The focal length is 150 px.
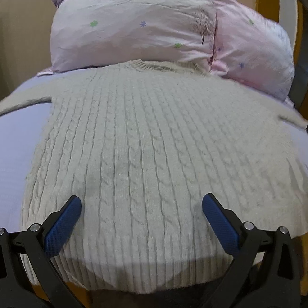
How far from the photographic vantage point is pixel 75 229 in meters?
0.093

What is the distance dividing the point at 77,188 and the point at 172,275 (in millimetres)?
108

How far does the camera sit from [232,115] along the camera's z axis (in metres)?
0.238

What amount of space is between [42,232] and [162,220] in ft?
0.288

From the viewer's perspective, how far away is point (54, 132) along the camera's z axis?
154 millimetres

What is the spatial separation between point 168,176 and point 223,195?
0.195 ft

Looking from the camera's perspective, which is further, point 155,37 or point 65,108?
point 155,37

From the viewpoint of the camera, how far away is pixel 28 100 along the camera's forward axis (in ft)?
0.695

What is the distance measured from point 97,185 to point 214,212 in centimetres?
9.9

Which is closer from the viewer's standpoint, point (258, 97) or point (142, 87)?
point (142, 87)

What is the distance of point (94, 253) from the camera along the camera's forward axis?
3.32 inches

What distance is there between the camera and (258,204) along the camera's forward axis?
0.402 feet

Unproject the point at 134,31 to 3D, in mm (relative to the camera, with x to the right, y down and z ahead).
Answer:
(-44, -329, 288)

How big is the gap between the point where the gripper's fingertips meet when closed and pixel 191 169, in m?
0.057

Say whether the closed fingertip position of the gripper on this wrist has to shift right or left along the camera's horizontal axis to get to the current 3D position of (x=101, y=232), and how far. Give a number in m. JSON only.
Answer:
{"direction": "left", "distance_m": 0.028}

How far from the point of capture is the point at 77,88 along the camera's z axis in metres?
0.246

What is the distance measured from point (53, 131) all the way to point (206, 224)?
19.9 centimetres

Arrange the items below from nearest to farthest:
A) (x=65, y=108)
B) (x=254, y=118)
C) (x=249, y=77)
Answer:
(x=65, y=108), (x=254, y=118), (x=249, y=77)

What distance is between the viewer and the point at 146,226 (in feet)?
0.343

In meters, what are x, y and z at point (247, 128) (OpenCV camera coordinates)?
(0.164, -0.044, 0.217)

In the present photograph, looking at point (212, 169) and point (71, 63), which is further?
point (71, 63)

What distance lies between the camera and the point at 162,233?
10.2cm

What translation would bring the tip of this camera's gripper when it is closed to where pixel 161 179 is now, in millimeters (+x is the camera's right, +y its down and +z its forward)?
(18, -14, 5)

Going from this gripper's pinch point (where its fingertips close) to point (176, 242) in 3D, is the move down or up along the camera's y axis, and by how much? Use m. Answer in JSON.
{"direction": "down", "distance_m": 0.031}

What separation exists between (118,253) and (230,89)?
42.5 centimetres

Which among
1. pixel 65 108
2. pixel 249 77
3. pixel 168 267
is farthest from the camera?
pixel 249 77

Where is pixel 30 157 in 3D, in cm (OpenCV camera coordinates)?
(-14.6, 0.3, 12.8)
